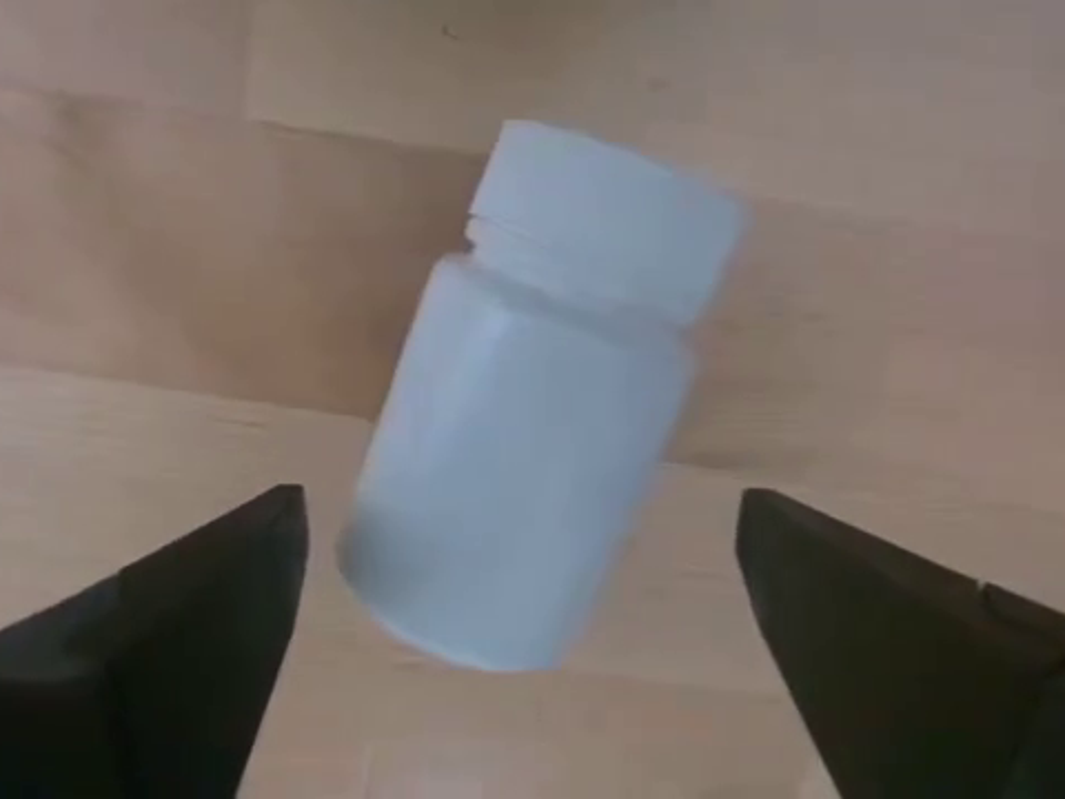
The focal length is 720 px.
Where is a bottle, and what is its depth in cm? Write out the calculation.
Location: (544, 369)
Edge pixels: (443, 657), (625, 149)
Apparent size = √((625 - 443)² + (657 - 149)²) = 540 px
True size ≈ 6.9 cm
Depth = focal length · true size / apparent size = 720 · 6.9 / 540 = 9.2 cm
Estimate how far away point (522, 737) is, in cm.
15.2
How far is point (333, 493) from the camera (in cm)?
14.0
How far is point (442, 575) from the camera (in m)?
0.09
